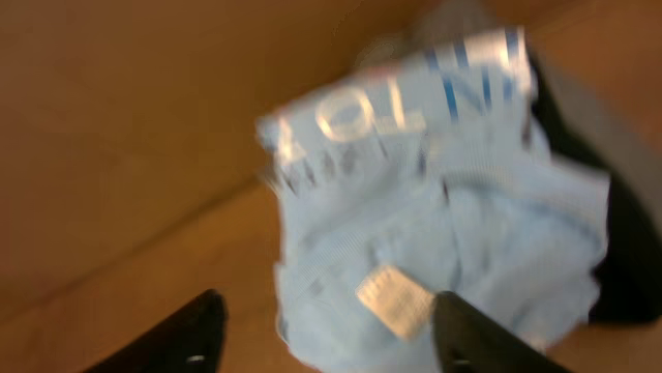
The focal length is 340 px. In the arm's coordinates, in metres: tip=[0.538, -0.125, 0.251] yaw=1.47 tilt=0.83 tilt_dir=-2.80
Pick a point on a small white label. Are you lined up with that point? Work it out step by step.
Small white label: pixel (394, 296)
Spot straight below the gripper: (415, 299)
Offset right in the picture ≈ -0.012 m
Offset up in the picture ≈ 0.002 m
Picture right, in the arm's axes = (cos(yaw), sin(yaw)) = (cos(1.47), sin(1.47)) = (0.101, 0.995)
Picture up, in the arm's axes = (-sin(yaw), cos(yaw)) = (-0.995, 0.101)
Move = offset right × picture right + offset up × picture up = -0.012 × (0.101, 0.995) + 0.002 × (-0.995, 0.101) = (-0.003, -0.012) m
Target = tip + move = (0.538, -0.125) + (-0.003, -0.012) = (0.535, -0.137) m
Distance to move = √((-0.003)² + (-0.012)²) = 0.012 m
Lined up (within 0.02 m)? 0.012 < 0.02, so yes
